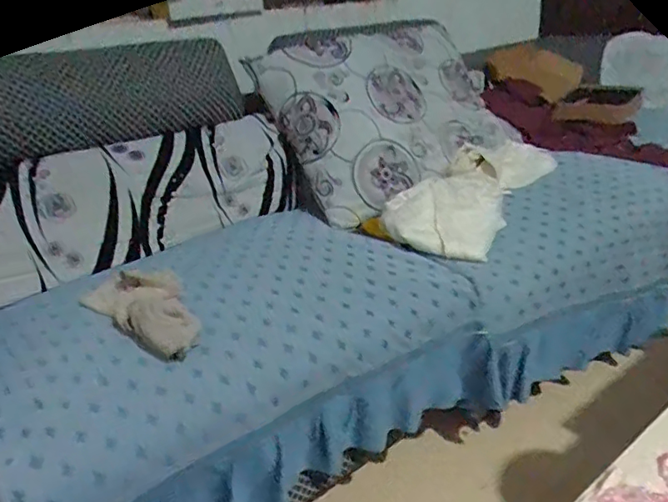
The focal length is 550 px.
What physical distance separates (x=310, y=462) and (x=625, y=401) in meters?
0.830

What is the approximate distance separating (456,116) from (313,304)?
919 mm

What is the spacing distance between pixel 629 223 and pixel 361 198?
0.688m

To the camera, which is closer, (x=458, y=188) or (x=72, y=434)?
(x=72, y=434)

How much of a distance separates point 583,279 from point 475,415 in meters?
0.417

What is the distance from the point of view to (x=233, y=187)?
1.428 metres

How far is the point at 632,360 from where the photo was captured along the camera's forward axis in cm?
150.4

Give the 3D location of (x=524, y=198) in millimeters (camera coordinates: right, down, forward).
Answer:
(494, -137, 1425)

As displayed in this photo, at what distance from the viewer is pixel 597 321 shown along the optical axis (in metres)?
1.369

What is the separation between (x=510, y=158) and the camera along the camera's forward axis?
1534 millimetres

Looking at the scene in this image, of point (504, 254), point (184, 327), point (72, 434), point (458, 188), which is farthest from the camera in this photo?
point (458, 188)

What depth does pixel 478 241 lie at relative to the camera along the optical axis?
4.173 ft

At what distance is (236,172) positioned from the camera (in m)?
1.421

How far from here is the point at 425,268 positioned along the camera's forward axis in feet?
3.994

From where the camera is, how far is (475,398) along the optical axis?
1.219 metres

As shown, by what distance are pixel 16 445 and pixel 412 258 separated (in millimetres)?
827

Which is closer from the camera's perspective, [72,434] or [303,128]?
[72,434]

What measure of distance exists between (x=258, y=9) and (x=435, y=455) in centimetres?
132.0

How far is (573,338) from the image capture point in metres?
1.345

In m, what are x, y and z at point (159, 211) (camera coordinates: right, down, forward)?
(-0.405, -0.092, 1.274)

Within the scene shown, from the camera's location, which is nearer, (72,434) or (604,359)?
(72,434)

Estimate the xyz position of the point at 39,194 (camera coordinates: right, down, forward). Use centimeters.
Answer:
(-59.2, -11.3, 110.3)

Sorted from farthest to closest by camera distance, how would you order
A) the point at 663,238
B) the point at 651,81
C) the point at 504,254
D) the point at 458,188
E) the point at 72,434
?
1. the point at 651,81
2. the point at 663,238
3. the point at 458,188
4. the point at 504,254
5. the point at 72,434
